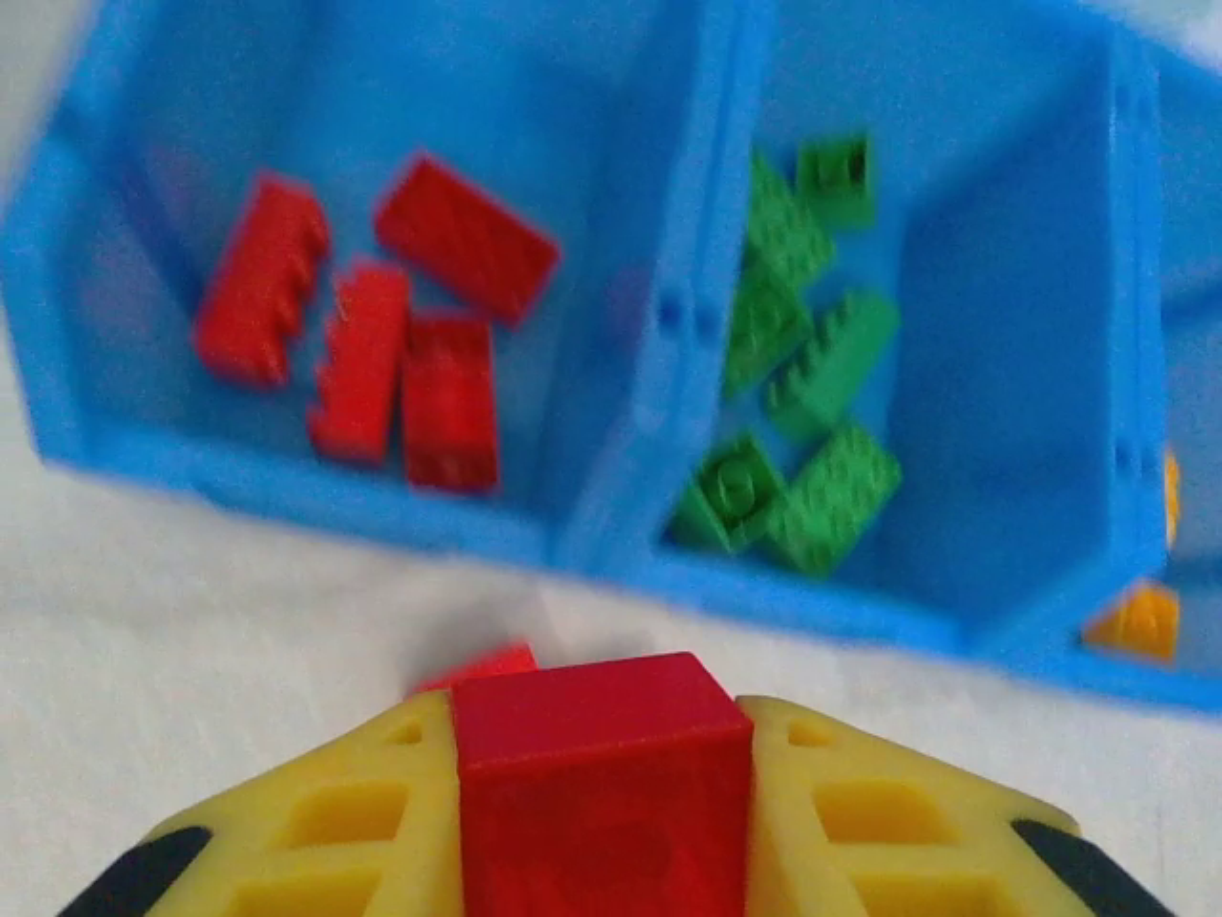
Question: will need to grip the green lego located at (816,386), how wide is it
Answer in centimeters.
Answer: ~2.8 cm

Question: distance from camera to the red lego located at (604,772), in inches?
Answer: ~2.8 in

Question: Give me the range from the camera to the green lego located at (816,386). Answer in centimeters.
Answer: ~29.6 cm

